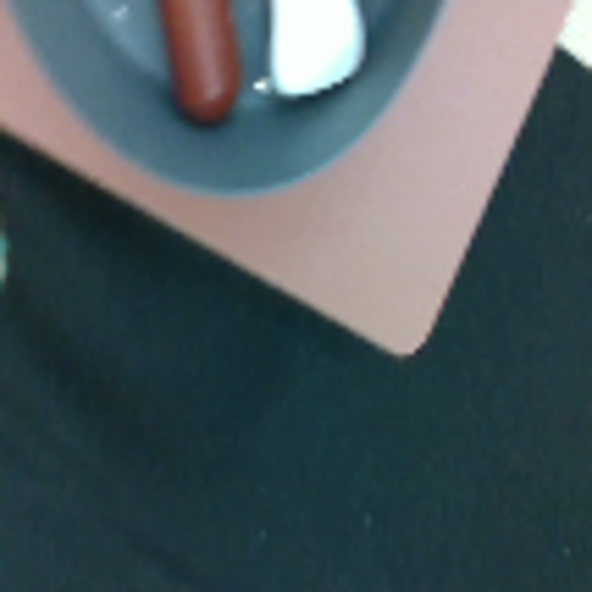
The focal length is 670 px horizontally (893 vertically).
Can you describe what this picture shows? A grey dish holding a reddish-brown sausage-shaped item and a white object sits on a pinkish mat with rounded corners, with dark fabric below it.
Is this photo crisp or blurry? Somewhat blurry
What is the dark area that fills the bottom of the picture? It looks like a dark cloth or fabric surface.
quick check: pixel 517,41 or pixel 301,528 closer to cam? Pixel 517,41
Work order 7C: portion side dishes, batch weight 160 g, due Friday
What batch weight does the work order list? The work order lists a batch weight of 160 g.
